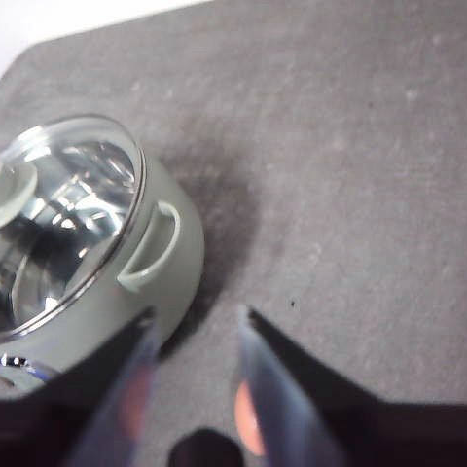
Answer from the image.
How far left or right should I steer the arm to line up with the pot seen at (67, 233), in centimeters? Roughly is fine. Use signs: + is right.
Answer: -15
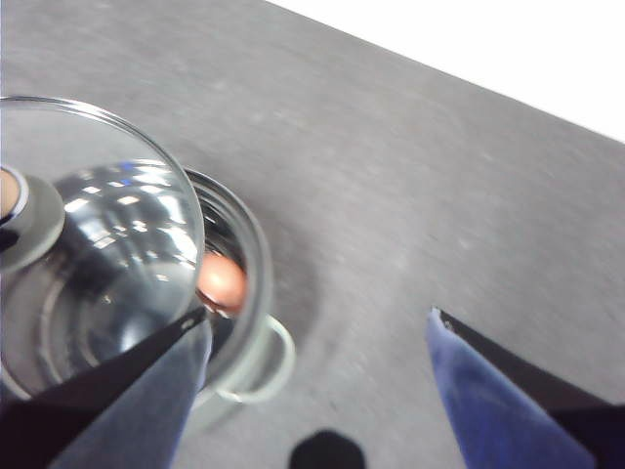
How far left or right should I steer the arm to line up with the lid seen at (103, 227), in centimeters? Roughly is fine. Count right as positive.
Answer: -21
